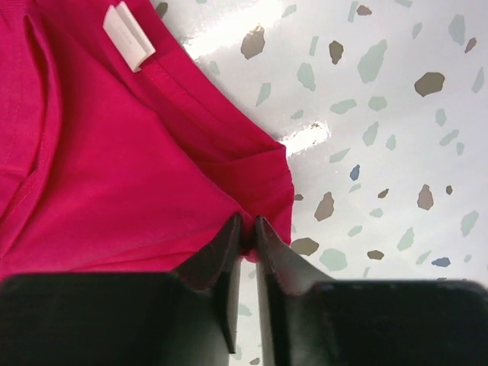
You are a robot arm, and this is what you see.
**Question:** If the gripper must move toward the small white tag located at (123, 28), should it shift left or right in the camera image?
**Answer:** left

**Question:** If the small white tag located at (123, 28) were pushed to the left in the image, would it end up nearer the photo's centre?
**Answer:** no

